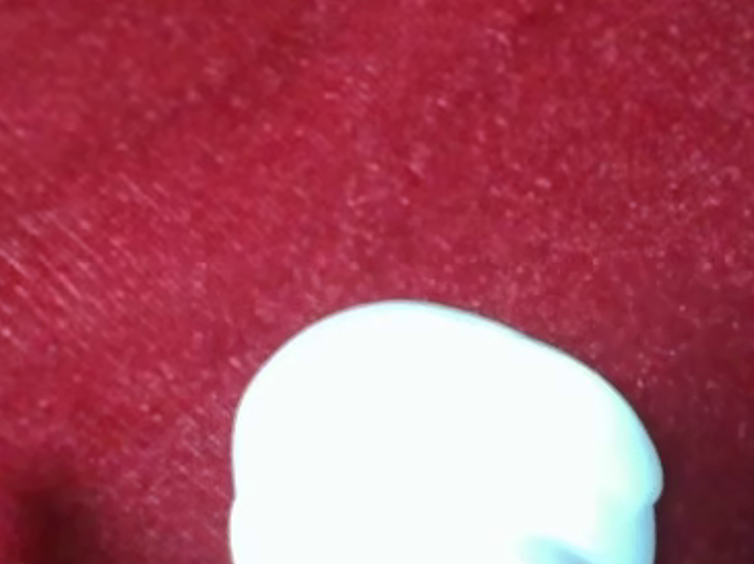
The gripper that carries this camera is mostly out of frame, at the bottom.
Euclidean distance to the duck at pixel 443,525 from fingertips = 0.7 centimeters
